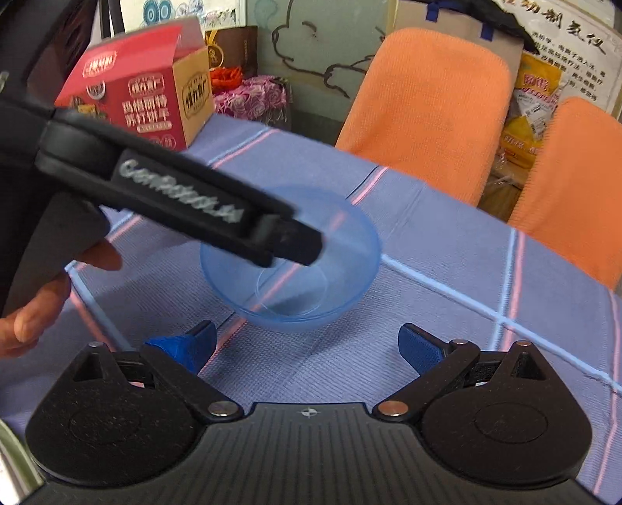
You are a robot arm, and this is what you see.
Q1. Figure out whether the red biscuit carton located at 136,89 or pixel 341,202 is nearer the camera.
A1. pixel 341,202

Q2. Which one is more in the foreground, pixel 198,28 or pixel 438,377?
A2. pixel 438,377

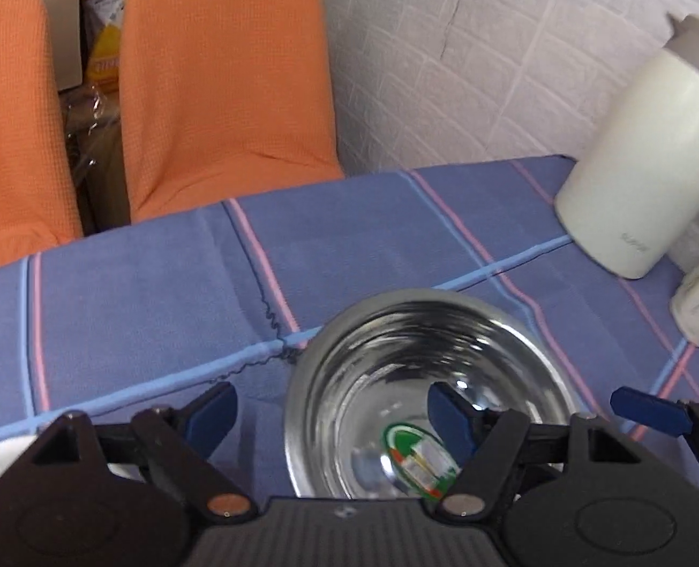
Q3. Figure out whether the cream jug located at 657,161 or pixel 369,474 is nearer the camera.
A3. pixel 369,474

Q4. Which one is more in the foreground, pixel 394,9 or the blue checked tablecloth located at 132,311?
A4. the blue checked tablecloth located at 132,311

